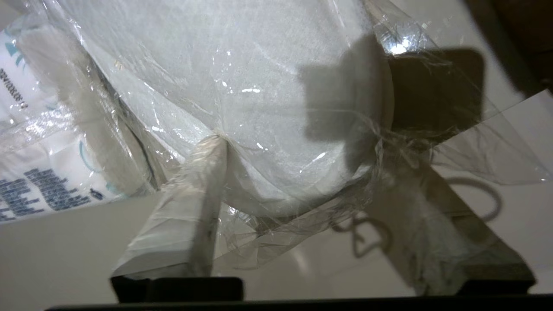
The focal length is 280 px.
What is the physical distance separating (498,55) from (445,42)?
0.047 metres

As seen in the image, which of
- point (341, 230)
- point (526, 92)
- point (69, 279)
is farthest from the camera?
point (69, 279)

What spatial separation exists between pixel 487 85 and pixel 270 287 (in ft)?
1.236

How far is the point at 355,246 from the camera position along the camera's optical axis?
354 millimetres

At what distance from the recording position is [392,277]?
1.137ft

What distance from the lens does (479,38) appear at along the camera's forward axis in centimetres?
25.2

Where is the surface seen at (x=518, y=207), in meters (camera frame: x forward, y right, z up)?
(0.277, 0.241, -0.050)

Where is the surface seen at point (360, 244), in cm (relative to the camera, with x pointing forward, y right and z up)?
(35.1, 10.4, -11.0)

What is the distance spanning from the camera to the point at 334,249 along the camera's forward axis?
0.367m

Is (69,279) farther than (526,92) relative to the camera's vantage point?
Yes

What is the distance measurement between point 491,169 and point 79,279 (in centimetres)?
65.4

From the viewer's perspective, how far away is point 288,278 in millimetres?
408

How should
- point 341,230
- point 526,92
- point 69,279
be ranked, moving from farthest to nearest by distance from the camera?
point 69,279 → point 341,230 → point 526,92

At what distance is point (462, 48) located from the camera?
0.258m

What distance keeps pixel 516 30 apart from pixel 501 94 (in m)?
0.054

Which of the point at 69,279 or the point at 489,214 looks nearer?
the point at 489,214

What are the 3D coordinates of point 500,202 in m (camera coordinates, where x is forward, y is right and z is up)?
(0.282, 0.226, -0.046)

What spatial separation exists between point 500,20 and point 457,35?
0.108 feet

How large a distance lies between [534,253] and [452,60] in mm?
214

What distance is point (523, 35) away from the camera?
0.773ft

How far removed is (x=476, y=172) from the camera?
27.4cm

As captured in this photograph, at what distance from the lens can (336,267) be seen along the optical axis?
1.224 ft
